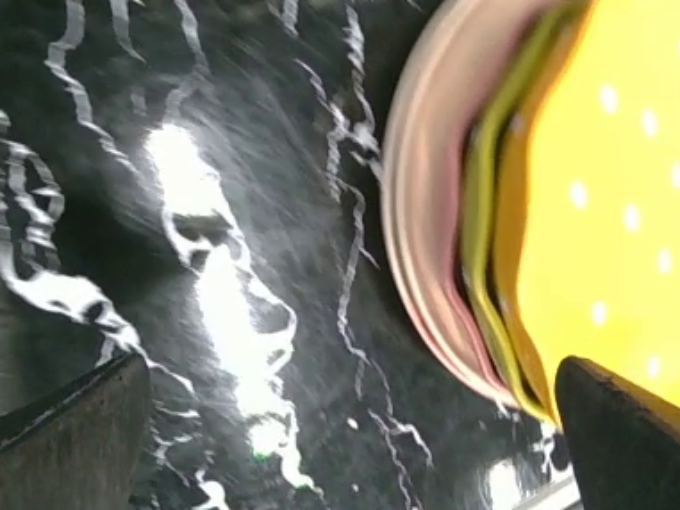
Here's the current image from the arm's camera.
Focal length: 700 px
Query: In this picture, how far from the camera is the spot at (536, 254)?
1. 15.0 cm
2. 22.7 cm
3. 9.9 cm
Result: 2.
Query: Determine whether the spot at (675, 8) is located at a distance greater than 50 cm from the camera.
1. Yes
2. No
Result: 2.
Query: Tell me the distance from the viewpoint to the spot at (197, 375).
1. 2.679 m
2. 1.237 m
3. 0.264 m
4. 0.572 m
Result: 3.
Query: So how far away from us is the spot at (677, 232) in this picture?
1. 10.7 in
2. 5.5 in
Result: 1.
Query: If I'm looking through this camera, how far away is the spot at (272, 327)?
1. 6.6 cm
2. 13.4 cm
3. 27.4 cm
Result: 3.
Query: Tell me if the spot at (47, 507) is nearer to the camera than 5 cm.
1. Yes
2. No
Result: 2.
